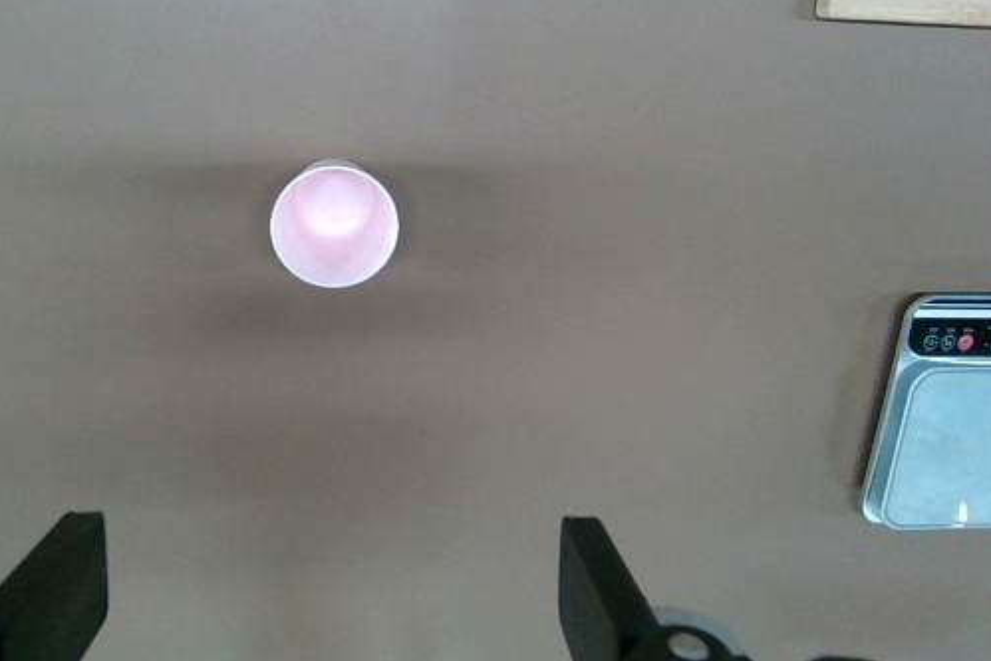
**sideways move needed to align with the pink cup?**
Left 0.027 m

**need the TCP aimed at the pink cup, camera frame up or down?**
Up

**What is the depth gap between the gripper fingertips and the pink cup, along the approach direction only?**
0.382 m

